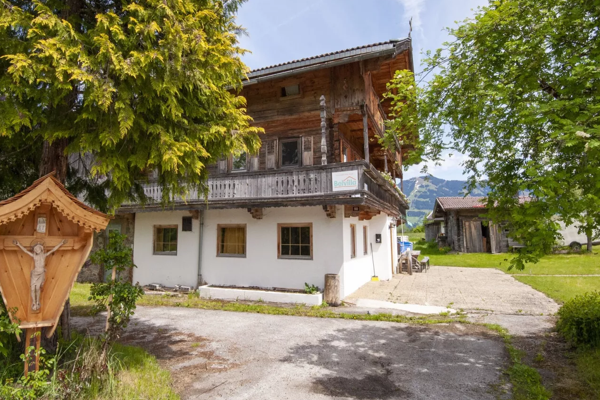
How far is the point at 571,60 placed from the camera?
4.97m

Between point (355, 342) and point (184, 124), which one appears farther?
point (355, 342)

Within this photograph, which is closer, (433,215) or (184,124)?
(184,124)

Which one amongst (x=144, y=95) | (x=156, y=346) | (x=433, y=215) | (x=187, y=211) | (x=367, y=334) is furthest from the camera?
(x=433, y=215)

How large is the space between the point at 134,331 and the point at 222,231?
6.08m

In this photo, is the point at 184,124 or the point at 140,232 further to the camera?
the point at 140,232

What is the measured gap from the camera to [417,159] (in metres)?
7.44

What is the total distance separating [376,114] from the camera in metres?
16.5

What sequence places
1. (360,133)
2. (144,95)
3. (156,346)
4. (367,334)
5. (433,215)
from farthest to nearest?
(433,215) > (360,133) > (367,334) > (156,346) > (144,95)

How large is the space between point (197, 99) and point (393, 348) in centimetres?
618

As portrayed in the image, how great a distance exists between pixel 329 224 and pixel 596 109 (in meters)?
8.98

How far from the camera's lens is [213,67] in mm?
5707

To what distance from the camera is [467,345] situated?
826 centimetres

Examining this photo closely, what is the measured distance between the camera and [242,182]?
43.1 feet

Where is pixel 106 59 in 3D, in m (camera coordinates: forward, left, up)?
(4.80, 2.61, 1.89)

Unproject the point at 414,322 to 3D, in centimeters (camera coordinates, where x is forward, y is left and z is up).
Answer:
(1038, -297, -320)

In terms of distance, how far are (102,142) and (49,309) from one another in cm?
222

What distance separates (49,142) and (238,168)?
32.9ft

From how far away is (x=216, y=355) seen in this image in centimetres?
719

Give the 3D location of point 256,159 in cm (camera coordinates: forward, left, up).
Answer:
(1510, 178, 166)

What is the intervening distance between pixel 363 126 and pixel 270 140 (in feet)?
12.1

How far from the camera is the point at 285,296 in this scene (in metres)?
12.3

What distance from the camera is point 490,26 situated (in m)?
6.06
